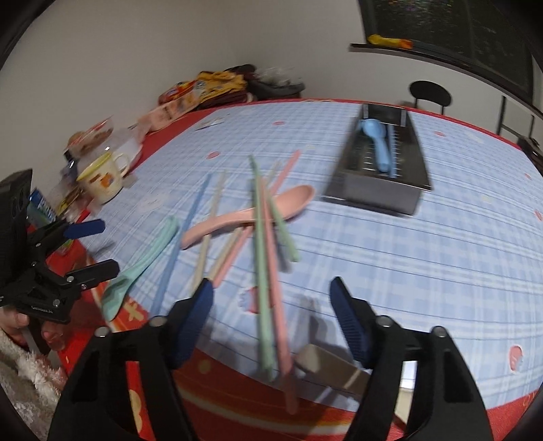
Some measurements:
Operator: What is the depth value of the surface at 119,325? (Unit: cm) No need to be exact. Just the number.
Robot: 15
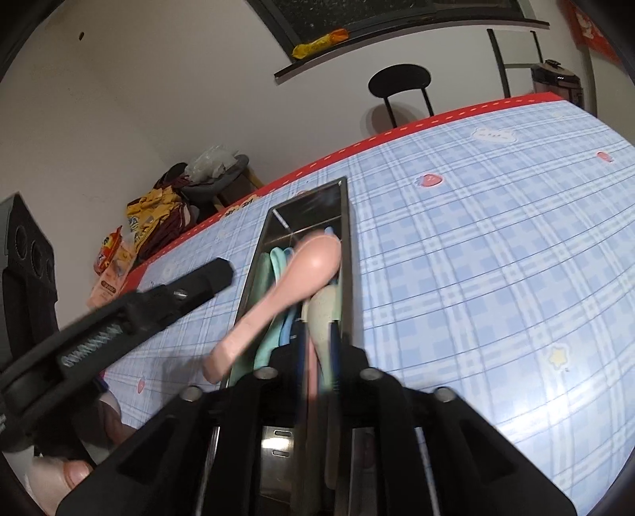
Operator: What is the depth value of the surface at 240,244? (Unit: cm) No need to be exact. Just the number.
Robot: 34
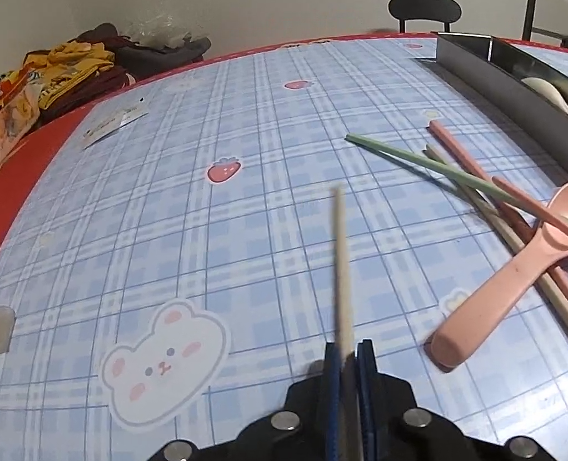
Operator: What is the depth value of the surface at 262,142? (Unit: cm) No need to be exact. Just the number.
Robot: 26
